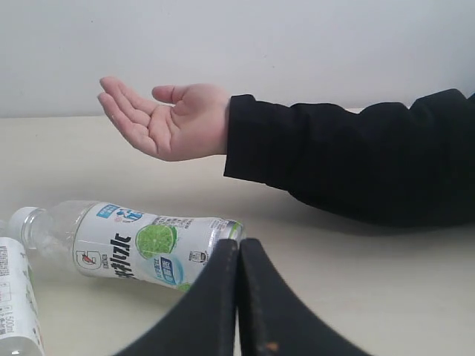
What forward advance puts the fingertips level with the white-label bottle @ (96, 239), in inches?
About 6.7 inches
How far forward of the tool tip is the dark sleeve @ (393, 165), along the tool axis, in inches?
About 8.3 inches
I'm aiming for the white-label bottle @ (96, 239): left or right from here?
Left
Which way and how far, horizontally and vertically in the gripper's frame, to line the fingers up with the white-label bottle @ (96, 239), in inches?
Left by 4.6 inches, down by 3.7 inches
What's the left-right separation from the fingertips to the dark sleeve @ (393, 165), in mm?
Right by 144 millimetres
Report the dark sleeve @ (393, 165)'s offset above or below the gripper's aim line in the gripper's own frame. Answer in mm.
Down by 45 millimetres
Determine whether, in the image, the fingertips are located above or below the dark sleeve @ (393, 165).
Below
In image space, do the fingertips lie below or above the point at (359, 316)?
Above
